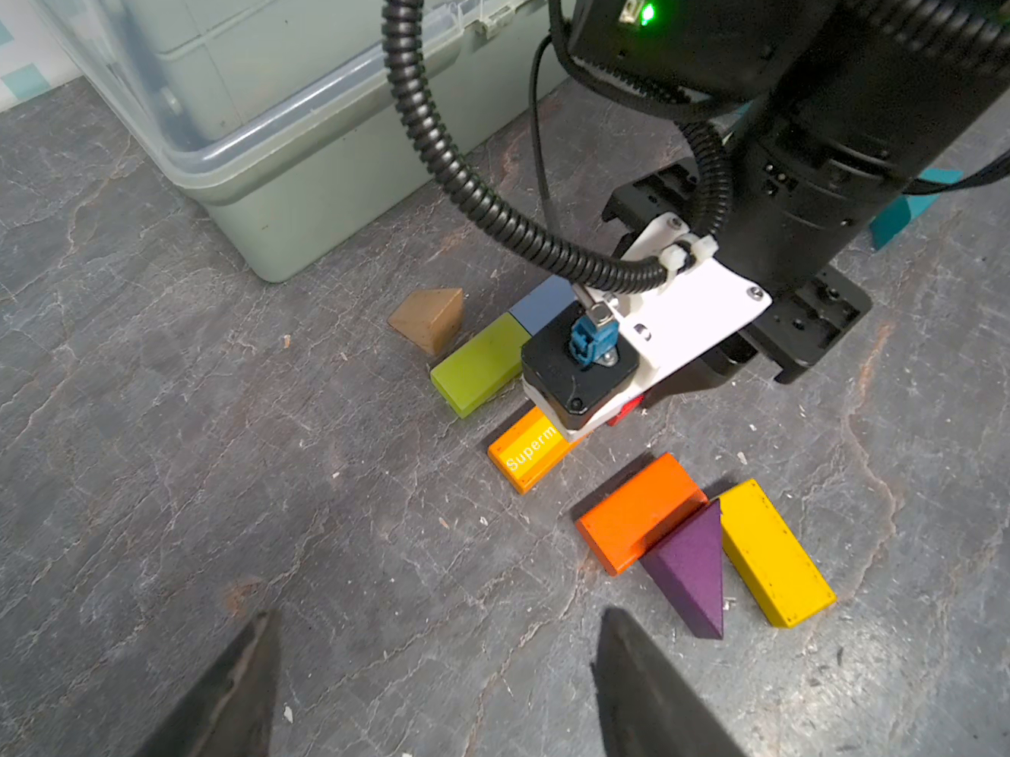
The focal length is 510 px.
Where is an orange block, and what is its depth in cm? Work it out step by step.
Location: (638, 512)
Opposite edges: (593, 551), (688, 475)
Size in the image = sqrt((688 - 593)^2 + (551 - 475)^2) = 122 px
Physical size ≈ 6.2 cm
Distance = focal length * physical size / size in the image = 510 * 6.2 / 122 = 25.9 cm
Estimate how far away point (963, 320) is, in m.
0.308
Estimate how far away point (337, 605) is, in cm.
26.1
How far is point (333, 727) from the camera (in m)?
0.239
